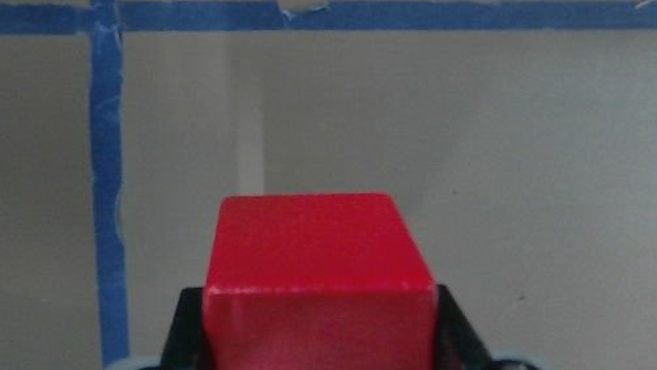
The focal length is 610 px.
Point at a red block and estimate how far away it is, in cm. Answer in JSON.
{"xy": [320, 301], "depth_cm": 13.7}
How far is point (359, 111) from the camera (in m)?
0.206
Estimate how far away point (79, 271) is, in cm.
21.1
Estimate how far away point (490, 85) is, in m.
0.209
